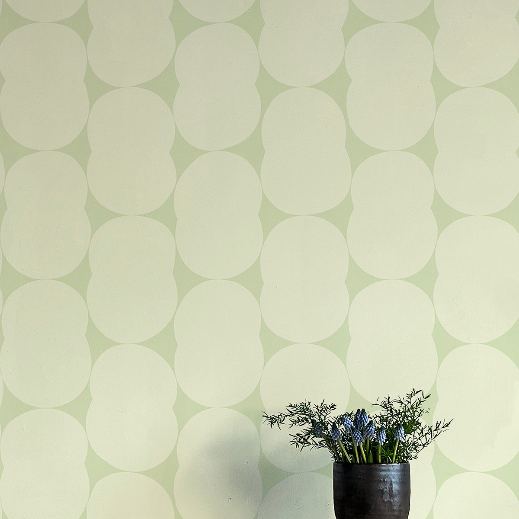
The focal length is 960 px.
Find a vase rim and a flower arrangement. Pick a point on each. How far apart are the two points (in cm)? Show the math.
Vase rim: at (368, 464), depth ≈ 173.1 cm
Flower arrangement: at (364, 429), depth ≈ 174.4 cm
Difference across the image ≈ 6.1 cm
Depth difference = 174.4 - 173.1 = 1.3 cm
Straight-line distance = √(difference across the image² + depth difference²) = √(6.1² + 1.3²) = 6.2 cm
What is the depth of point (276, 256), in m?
2.029
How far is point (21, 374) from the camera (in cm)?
202.0
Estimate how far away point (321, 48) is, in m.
2.089
